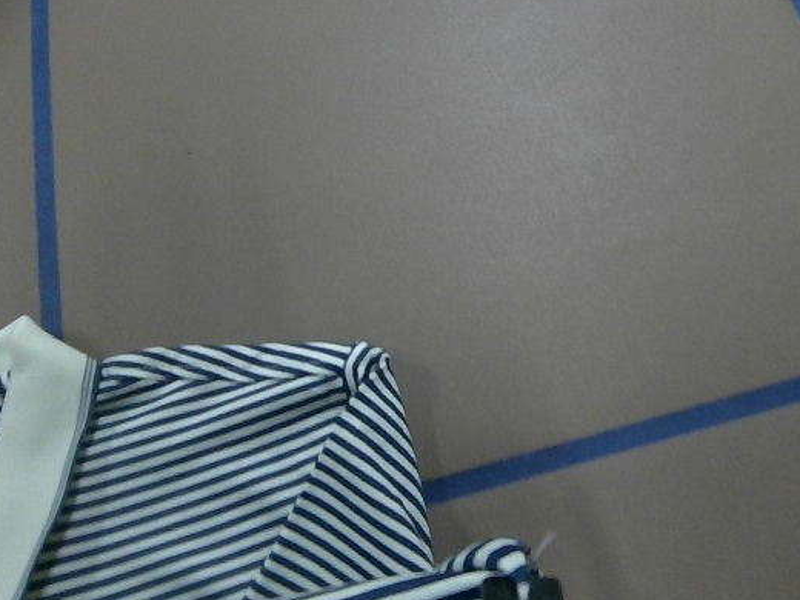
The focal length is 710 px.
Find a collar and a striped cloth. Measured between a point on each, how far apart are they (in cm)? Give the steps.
Collar: pixel (53, 379), depth ≈ 31.7 cm
Striped cloth: pixel (245, 476), depth ≈ 29.8 cm
Difference across the image ≈ 9.9 cm
Depth difference = 31.7 − 29.8 = 1.9 cm
Total distance = √(difference across the image² + depth difference²) = √(9.9² + 1.9²) = 10.1 cm
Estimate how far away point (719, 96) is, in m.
0.35
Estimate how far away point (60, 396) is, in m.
0.32
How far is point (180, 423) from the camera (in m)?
0.30
